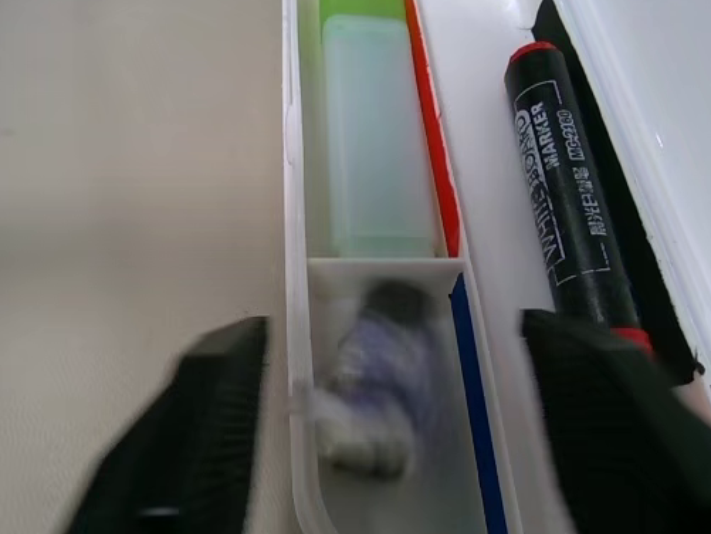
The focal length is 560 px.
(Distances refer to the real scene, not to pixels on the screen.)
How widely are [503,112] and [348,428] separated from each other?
0.366ft

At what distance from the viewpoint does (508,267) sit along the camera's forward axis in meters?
0.145

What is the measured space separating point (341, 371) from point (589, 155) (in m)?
0.083

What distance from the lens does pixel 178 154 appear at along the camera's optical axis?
15.3 centimetres

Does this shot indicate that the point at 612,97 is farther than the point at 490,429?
Yes

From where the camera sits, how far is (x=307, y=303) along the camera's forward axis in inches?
5.05

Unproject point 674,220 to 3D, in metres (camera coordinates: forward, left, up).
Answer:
(0.137, -0.078, 0.011)

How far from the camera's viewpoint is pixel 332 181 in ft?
0.459

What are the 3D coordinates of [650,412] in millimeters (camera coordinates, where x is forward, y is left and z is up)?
(66, -35, -17)

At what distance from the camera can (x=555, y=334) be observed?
0.287 ft

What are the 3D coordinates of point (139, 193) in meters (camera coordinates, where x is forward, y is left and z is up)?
(0.145, 0.056, 0.019)

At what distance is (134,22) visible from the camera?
0.585 ft

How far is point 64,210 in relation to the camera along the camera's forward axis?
0.140 metres

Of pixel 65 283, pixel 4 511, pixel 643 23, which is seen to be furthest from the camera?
pixel 643 23

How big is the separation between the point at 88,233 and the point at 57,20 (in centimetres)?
8.3

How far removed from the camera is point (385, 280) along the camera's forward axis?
12.8cm

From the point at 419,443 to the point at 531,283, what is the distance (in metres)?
0.053

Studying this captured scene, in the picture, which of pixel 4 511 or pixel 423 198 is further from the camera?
pixel 423 198

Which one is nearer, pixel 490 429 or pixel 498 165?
pixel 490 429

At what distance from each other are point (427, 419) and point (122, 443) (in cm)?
6.9

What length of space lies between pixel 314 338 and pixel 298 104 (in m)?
0.062

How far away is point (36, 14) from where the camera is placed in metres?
0.175

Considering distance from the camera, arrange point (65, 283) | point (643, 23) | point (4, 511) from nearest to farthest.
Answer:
point (4, 511) → point (65, 283) → point (643, 23)
